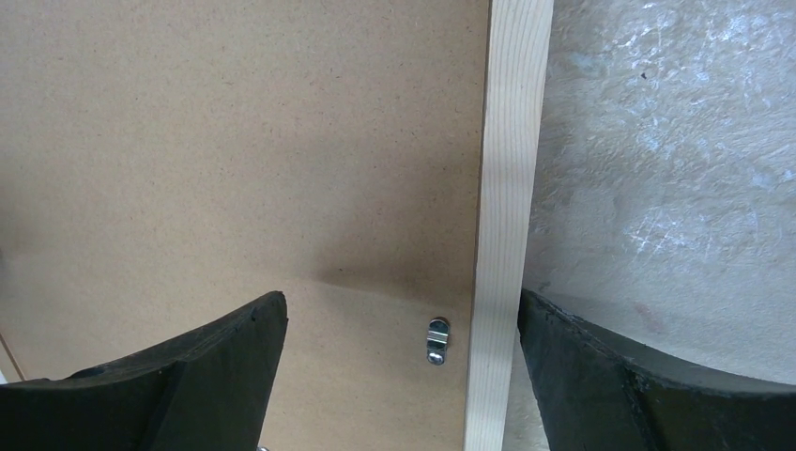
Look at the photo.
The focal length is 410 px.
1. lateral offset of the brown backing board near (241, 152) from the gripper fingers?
Probably 5.9cm left.
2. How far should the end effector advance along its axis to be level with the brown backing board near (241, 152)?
4.2cm from the fingertips.
